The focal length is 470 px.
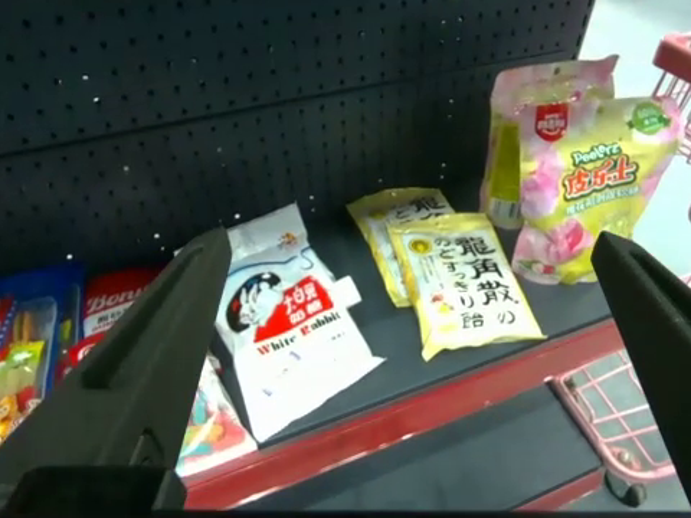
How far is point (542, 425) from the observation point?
2.649 ft

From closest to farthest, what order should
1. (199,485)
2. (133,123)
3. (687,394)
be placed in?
(687,394) → (199,485) → (133,123)

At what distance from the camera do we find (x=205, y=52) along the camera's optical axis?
1.554ft

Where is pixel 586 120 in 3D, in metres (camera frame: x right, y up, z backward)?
(0.241, 0.138, -0.456)

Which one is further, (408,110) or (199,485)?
(408,110)

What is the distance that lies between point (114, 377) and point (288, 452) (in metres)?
0.38

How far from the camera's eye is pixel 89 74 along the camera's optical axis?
453 mm

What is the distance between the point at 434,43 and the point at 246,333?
384mm

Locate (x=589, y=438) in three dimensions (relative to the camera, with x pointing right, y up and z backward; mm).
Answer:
(423, -311, -784)

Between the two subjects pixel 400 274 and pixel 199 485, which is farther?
pixel 400 274

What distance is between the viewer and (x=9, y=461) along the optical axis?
68 mm

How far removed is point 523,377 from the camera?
1.618 ft

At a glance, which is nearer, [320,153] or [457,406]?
[457,406]

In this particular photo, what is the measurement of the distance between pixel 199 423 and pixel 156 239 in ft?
0.82

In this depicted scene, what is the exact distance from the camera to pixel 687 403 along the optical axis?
8.5 cm

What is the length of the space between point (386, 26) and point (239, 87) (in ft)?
0.56

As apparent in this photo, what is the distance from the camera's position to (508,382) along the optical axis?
0.49 m

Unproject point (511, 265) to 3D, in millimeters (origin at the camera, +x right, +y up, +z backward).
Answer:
(198, -8, -548)

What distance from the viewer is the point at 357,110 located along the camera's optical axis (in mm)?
564

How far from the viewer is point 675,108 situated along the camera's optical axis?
1.496 ft

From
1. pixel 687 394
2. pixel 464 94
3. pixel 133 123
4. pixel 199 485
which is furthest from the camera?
pixel 464 94

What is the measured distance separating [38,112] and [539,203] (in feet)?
1.61

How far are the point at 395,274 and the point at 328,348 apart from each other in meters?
0.13
